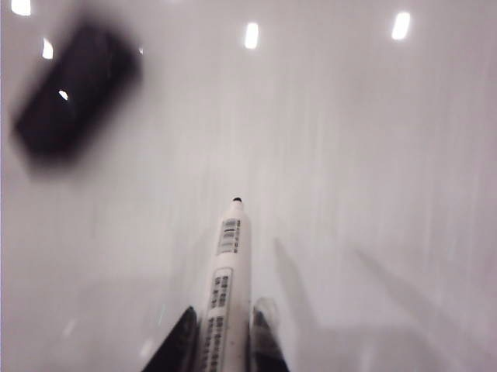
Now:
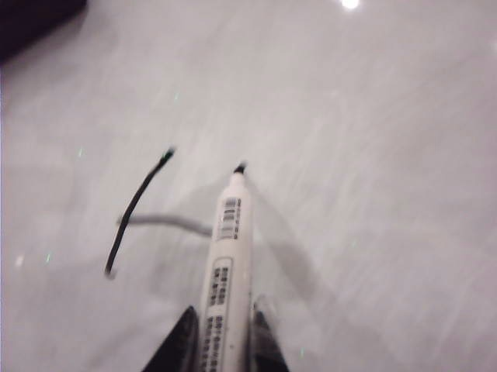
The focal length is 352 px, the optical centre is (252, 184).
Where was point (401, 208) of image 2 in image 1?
[364, 141]
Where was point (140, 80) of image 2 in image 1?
[181, 108]
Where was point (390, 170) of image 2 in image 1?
[348, 116]
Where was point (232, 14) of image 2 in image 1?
[224, 51]
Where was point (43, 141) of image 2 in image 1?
[134, 163]
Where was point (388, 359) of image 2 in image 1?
[395, 263]
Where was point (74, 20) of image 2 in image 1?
[140, 85]
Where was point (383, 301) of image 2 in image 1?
[375, 216]
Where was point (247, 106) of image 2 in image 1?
[245, 103]
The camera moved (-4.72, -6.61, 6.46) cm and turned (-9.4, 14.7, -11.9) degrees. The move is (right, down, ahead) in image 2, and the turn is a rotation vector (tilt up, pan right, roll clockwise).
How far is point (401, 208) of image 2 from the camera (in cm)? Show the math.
Match in image 1: (364, 141)
Lens distortion: small
Corrected for the turn = (364, 141) rotated by (9.4, -14.7, 11.9) degrees = (284, 99)
Disparity in x = 284 - 401 = -117 px
Pixels from centre = 284 - 252 = 32 px
Depth = (focal length × move right - pixels from centre × move ahead) / disparity = (352 × (-4.72) - 32 × 6.46) / (-117) = (-1661.44 - 206.72) / (-117) = -1868.16 / (-117) = 16.0 cm
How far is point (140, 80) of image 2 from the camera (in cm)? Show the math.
Match in image 1: (181, 108)
Lens distortion: small
Corrected for the turn = (181, 108) rotated by (9.4, -14.7, 11.9) degrees = (100, 10)
Disparity in y = 10 - 80 = -70 px
Pixels from centre = 10 - 184 = -174 px
Depth = (focal length × move down - pixels from centre × move ahead) / disparity = (352 × (-6.61) - (-174) × 6.46) / (-70) = (-2326.72 - (-1124.04)) / (-70) = -1202.68 / (-70) = 17.2 cm
